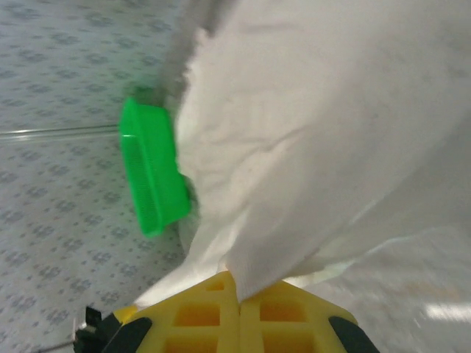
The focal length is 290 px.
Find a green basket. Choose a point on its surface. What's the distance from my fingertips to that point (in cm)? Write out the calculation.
Where the fingertips would meet: at (239, 285), depth ≈ 9.3 cm
Green basket: at (159, 191), depth ≈ 69.8 cm
Ahead = object depth - fingertip depth = 69.8 - 9.3 = 60.5 cm
Right of the fingertips ≈ -18.8 cm
Down from the fingertips ≈ 0.0 cm
Total distance = √(ahead² + right² + down²) = √(60.5² + (-18.8)² + 0.0²) = 63.4 cm
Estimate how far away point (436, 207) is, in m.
0.245
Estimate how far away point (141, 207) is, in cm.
88.8
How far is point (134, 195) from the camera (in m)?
0.889
